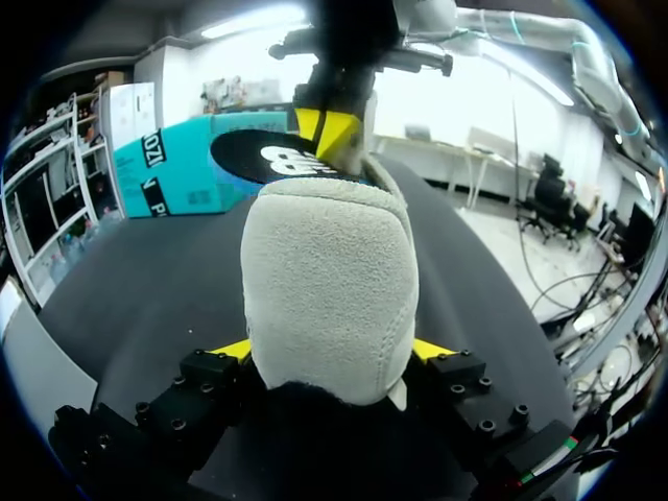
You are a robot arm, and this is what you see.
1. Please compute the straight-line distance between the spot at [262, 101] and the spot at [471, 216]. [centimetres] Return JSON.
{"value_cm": 293.2}
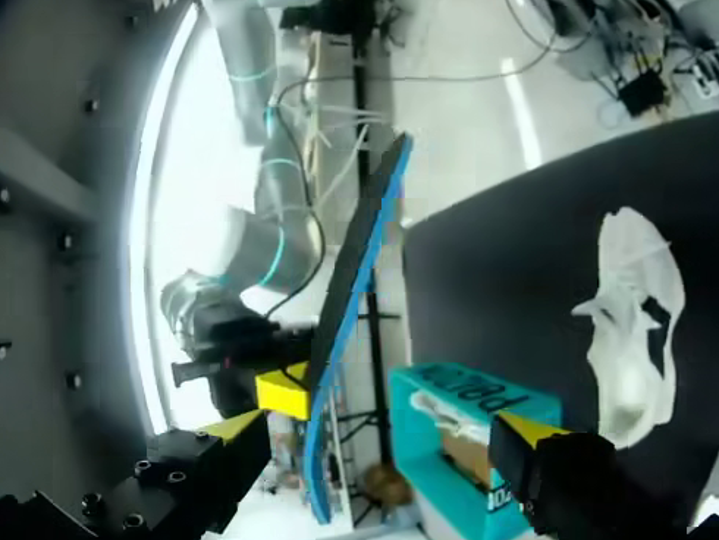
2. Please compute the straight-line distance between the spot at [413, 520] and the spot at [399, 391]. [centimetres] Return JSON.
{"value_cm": 288.6}
